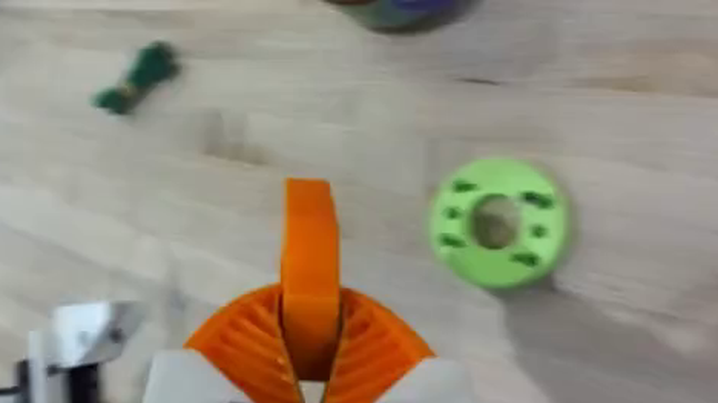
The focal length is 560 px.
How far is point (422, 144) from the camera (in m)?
0.427
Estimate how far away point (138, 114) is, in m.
0.591
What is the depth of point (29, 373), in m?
0.354
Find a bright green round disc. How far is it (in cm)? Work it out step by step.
Location: (505, 265)
Endpoints: (430, 223), (569, 223)
Span in the image = 569 - 430 = 139 px
True span ≈ 9.0 cm
Depth = focal length · true span / span in the image = 560 · 9.0 / 139 = 36.3 cm
